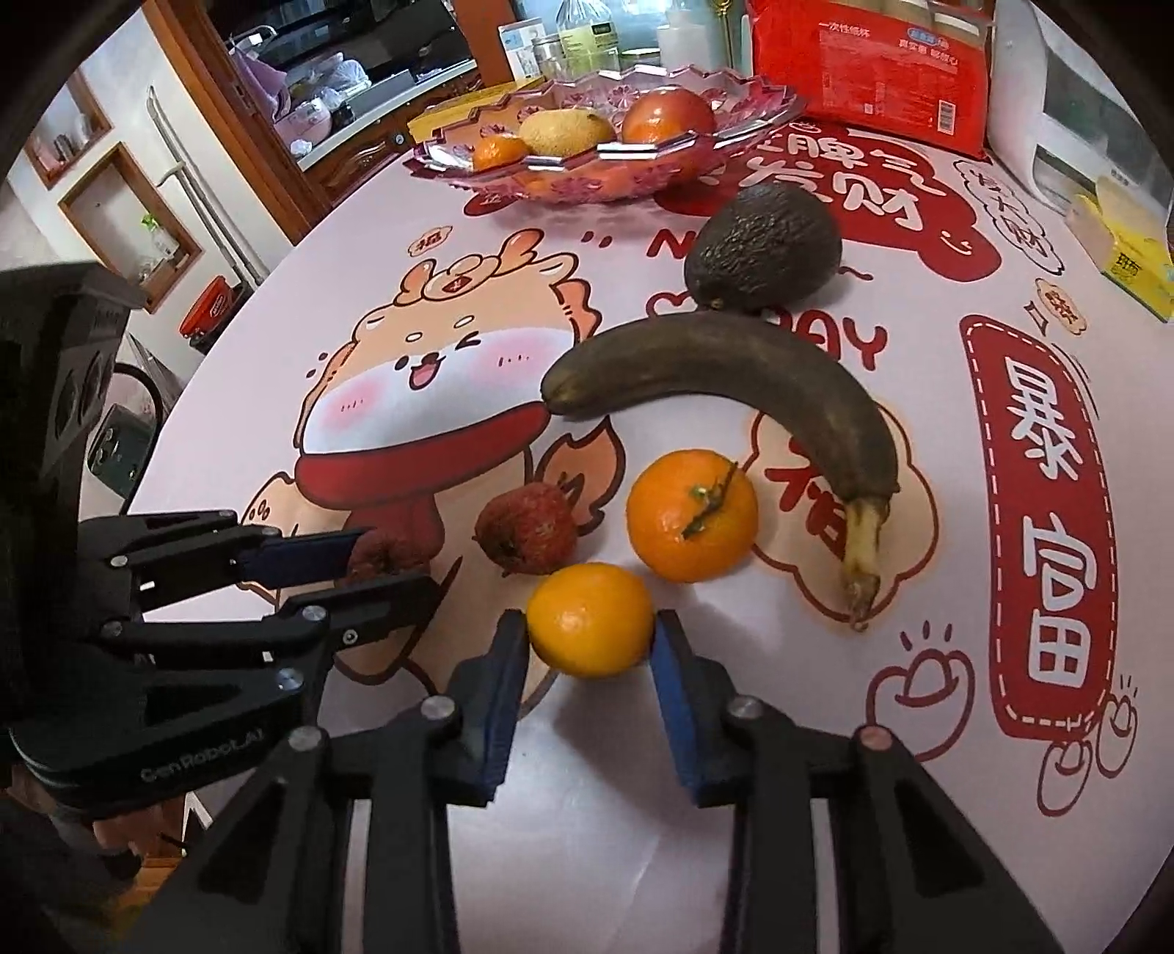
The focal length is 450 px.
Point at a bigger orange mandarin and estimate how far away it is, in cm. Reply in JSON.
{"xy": [692, 514], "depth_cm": 11.6}
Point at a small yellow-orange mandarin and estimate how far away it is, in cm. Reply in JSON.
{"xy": [588, 618], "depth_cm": 10.7}
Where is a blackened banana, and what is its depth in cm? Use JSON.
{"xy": [726, 386], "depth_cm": 15.4}
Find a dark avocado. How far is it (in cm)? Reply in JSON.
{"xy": [763, 245], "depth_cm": 14.8}
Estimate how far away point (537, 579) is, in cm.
15.3
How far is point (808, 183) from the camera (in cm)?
23.1
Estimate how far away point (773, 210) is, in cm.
14.5
